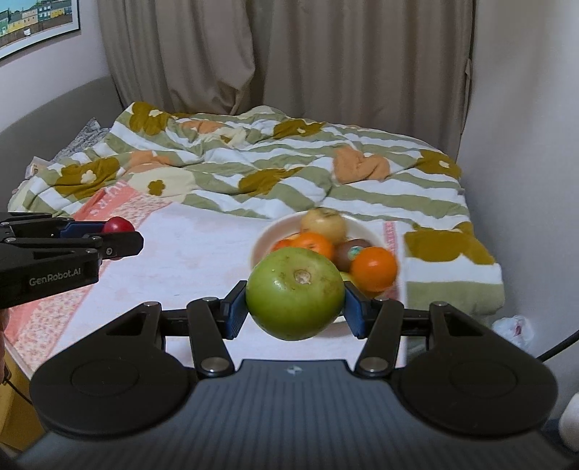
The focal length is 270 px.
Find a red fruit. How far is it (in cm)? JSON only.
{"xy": [115, 224], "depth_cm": 17.4}
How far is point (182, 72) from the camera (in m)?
1.25
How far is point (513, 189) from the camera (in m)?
0.66
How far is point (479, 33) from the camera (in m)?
0.75
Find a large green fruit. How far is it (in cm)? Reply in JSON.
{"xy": [294, 291], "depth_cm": 11.0}
